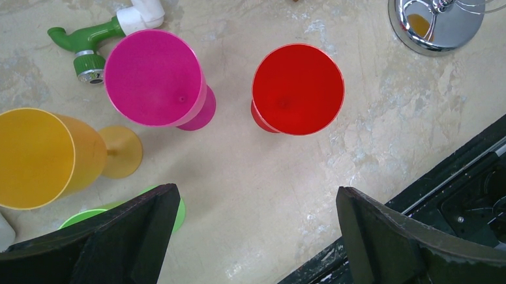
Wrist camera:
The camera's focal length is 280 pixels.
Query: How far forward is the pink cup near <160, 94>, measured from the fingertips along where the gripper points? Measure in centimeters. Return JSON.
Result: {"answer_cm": 17.9}
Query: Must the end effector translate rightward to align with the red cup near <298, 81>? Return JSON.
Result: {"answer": true}
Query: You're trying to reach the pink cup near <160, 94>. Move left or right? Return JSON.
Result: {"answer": "left"}
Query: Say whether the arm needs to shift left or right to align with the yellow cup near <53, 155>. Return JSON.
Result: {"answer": "left"}
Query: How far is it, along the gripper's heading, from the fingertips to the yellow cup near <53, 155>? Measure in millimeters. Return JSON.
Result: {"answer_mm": 113}
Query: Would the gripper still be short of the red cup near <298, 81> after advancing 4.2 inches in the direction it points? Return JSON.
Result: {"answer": true}
